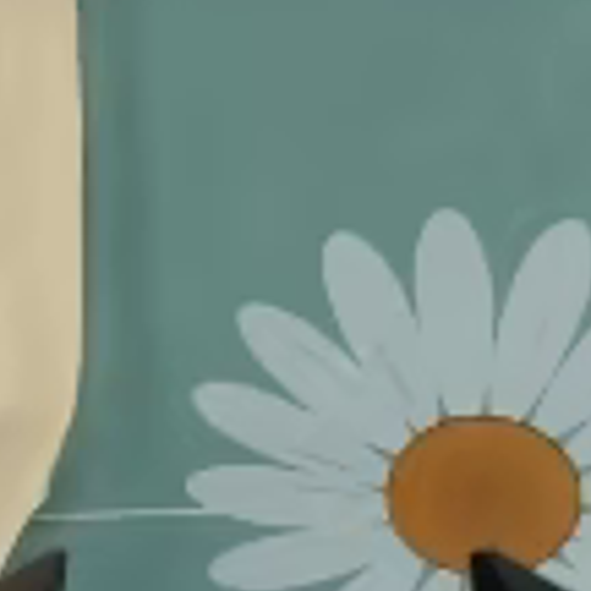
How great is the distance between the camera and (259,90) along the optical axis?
22.8 cm

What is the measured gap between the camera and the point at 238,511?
0.265 metres

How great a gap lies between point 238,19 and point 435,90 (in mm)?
37

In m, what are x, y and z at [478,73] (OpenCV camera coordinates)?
(0.032, -0.039, 0.222)

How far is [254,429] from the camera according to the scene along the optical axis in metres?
0.256

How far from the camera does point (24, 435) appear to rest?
0.864 ft

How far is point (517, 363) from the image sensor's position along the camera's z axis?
24.2cm

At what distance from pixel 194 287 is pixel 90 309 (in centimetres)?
2.2

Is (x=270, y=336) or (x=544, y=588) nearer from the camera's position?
(x=544, y=588)

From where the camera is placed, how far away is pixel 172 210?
0.239m

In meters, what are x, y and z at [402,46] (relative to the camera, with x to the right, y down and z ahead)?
(0.019, -0.044, 0.222)

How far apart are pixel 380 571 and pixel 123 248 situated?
0.089 meters

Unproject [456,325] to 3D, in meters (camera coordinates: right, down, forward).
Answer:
(0.031, 0.006, 0.241)

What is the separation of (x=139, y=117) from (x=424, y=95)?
52 millimetres

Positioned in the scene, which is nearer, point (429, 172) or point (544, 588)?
point (544, 588)

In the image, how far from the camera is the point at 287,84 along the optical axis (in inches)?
8.94

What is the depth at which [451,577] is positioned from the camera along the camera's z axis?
26.5 cm

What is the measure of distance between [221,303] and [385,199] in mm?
39

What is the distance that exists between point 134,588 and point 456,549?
73 millimetres

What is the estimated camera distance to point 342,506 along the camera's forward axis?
26.1cm
